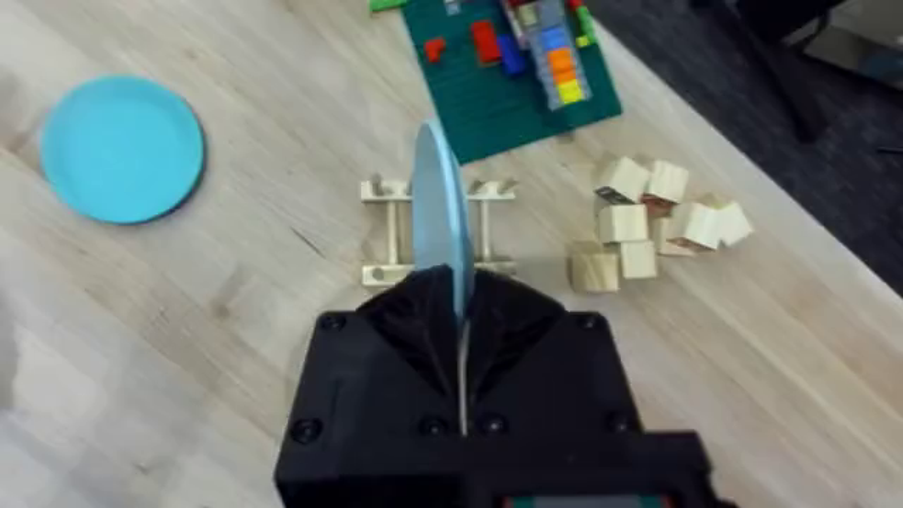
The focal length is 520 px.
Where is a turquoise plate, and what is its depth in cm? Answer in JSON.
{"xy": [122, 148], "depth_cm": 39.9}
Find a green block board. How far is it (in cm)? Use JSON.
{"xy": [510, 83], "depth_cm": 44.8}
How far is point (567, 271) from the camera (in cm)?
45.0
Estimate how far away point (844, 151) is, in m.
1.57
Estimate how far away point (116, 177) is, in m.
0.40
